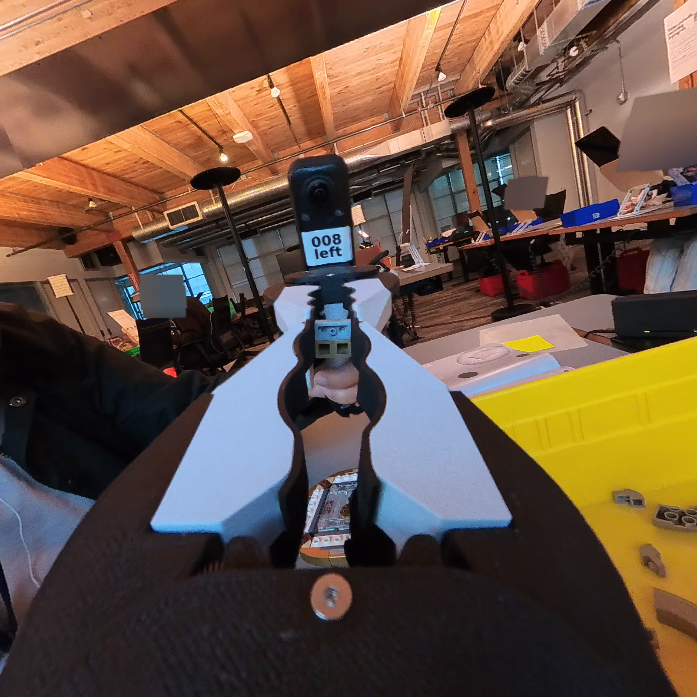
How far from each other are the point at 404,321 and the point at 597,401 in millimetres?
3906

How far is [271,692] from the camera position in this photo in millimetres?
41

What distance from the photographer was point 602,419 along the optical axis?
10.04 inches

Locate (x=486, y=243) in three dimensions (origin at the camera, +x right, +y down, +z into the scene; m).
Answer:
(1.570, -1.216, 4.117)

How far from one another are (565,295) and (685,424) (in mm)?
3856

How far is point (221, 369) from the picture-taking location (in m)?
3.53

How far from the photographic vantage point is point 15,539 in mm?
294

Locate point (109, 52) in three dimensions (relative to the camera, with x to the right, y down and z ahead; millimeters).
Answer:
(-1805, -2218, 2595)

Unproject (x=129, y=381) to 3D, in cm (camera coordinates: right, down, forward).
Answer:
(-29.1, 4.4, 45.0)

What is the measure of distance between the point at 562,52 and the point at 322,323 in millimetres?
6751

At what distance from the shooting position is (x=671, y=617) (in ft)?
0.58

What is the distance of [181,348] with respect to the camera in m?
3.21

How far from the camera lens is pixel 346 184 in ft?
0.85

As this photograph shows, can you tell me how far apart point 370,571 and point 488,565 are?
0.02m

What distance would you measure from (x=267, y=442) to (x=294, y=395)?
0.02m

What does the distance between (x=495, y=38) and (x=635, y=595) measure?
21.724 ft

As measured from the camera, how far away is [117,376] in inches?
17.54

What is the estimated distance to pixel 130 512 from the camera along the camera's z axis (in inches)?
2.51
